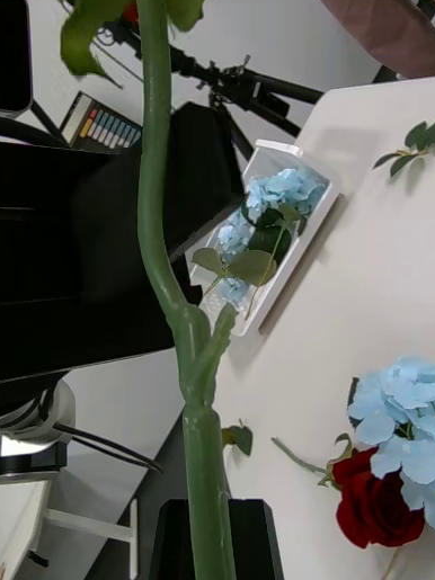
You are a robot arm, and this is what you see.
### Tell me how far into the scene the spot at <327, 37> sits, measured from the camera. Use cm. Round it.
234 centimetres from the camera.

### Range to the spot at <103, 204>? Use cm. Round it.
Estimated at 13 centimetres.

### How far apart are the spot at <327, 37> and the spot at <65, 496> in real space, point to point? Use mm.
It comes to 3348 millimetres.

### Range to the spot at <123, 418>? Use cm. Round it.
About 298 centimetres from the camera.

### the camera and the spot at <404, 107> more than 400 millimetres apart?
yep

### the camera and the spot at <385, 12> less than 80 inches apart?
yep

